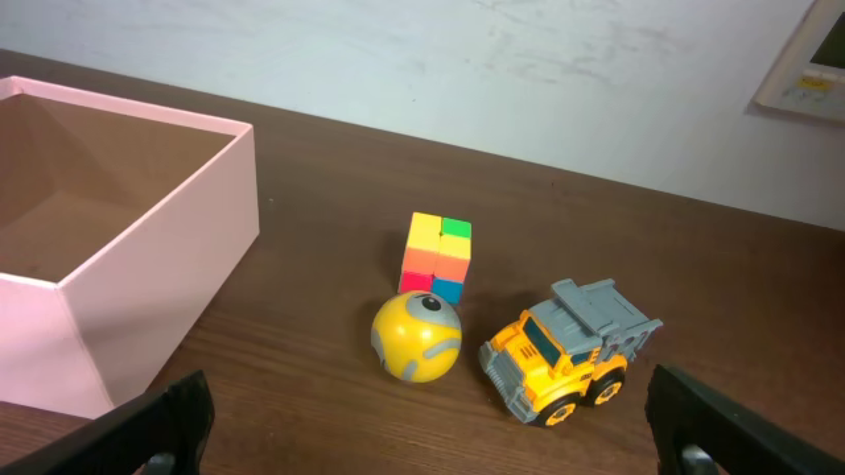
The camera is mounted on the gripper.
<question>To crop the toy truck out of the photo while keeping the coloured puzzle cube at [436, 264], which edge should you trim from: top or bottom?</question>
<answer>bottom</answer>
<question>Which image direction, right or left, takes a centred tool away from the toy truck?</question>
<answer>left</answer>
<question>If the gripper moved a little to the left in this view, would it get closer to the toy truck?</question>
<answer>no</answer>
